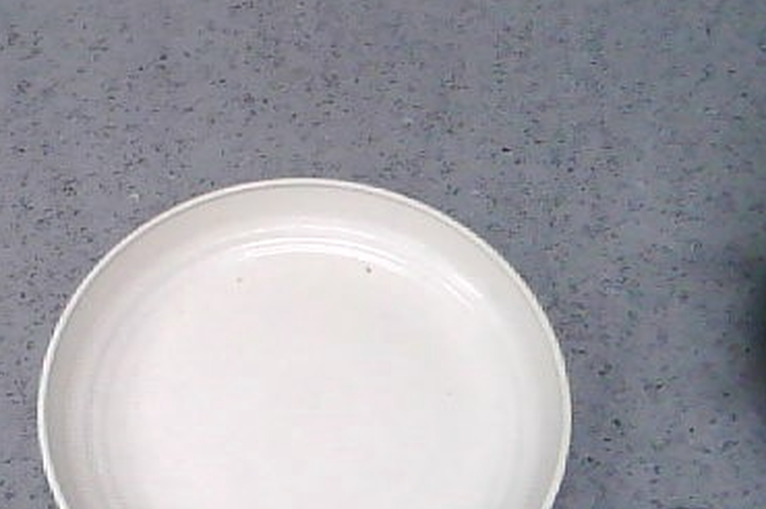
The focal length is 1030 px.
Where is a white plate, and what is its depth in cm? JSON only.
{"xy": [307, 408], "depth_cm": 39.9}
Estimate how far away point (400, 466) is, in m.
0.39
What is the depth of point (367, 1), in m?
0.54
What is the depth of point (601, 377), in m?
0.42
